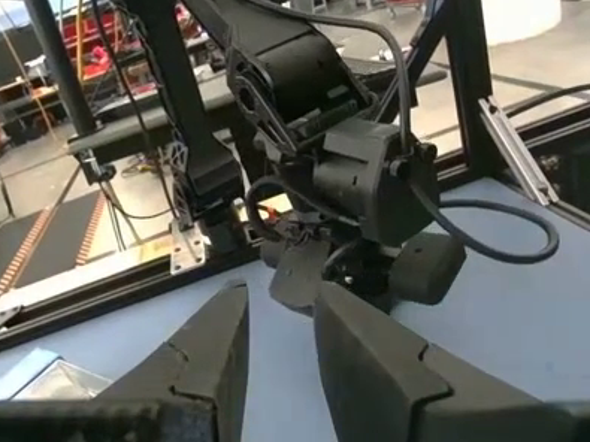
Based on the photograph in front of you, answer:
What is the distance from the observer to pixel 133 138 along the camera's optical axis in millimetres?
893

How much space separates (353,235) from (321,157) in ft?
0.243

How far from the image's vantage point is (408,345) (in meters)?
0.076

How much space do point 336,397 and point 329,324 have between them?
0.013 metres

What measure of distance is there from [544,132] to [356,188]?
0.575m

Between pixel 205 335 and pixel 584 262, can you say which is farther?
pixel 584 262

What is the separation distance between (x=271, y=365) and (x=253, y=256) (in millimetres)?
213

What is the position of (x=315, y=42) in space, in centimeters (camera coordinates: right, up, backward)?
(1.4, 12.7, -34.8)

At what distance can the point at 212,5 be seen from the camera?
1.228 feet

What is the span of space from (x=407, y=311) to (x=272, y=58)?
1.042 ft

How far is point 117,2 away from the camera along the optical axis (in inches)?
18.74

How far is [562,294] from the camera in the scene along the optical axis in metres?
0.493

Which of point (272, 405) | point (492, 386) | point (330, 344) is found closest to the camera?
point (492, 386)

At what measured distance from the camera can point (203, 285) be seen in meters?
0.695

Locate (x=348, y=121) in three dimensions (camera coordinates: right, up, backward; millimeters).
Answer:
(37, 70, -349)

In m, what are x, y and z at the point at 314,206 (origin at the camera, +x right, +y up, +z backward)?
(0.013, 0.011, -0.367)

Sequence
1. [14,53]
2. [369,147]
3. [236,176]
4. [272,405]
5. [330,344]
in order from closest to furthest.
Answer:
[330,344], [369,147], [272,405], [236,176], [14,53]

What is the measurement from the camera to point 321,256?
15.62 inches

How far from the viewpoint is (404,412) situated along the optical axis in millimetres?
63

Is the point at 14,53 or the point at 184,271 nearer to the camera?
the point at 184,271

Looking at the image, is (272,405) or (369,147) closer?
(369,147)

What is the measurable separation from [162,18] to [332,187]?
11.33 inches

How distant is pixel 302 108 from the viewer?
0.344 meters
